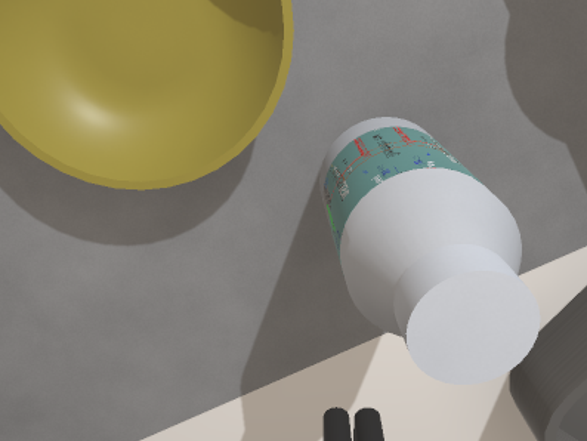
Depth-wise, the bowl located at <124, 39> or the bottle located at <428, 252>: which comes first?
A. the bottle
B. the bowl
A
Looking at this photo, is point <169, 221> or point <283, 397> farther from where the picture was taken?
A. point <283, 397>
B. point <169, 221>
A
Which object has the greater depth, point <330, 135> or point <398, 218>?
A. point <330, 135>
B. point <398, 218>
A
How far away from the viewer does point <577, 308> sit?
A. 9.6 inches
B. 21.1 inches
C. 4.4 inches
A
